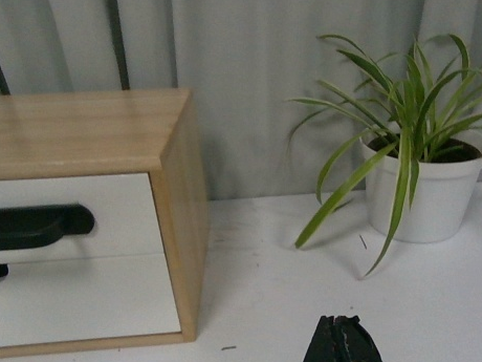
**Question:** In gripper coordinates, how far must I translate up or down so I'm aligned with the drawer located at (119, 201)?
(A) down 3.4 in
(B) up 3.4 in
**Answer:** (A) down 3.4 in

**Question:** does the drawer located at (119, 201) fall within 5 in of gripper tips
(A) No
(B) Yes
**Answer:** (A) No

